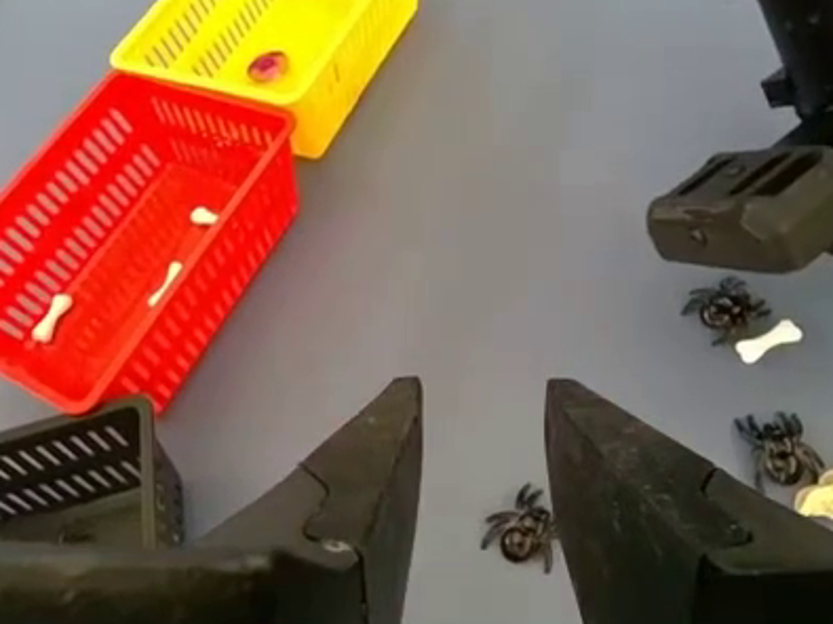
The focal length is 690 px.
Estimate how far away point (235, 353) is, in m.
0.309
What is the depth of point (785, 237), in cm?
17.5
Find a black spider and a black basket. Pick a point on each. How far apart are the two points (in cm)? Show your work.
Black spider: pixel (519, 528), depth ~ 24.8 cm
Black basket: pixel (13, 483), depth ~ 26.3 cm
Difference in the image plane ~ 19.4 cm
Depth difference = 26.3 - 24.8 = 1.5 cm
Straight-line distance = sqrt(difference in the image plane**2 + depth difference**2) = sqrt(19.4**2 + 1.5**2) = 19.5 cm
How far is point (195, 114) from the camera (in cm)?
33.2
